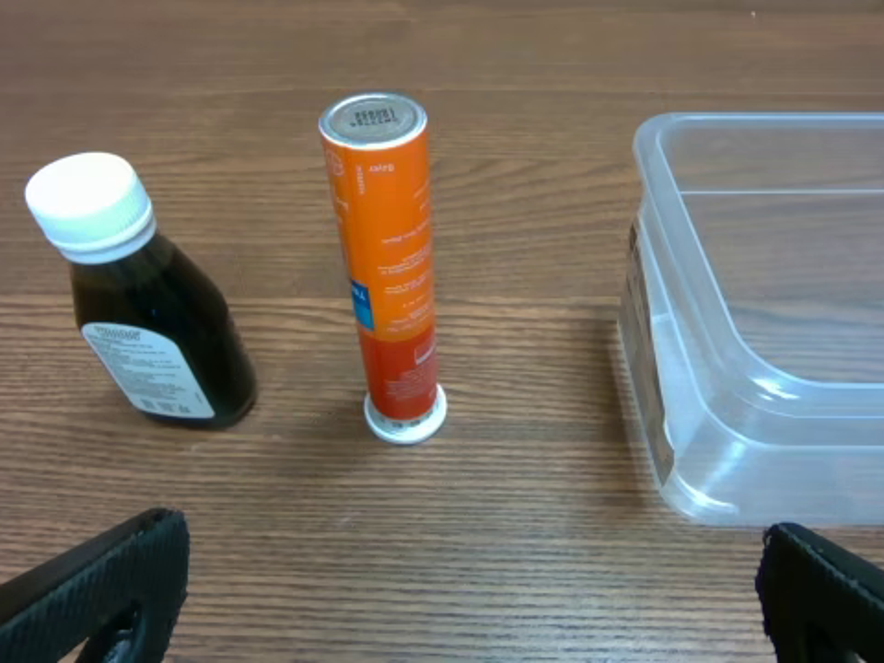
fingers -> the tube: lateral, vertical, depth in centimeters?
left 2.3, then up 1.6, then forward 9.1
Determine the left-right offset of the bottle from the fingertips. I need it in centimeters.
left 10.7
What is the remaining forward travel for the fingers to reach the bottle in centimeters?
10.6
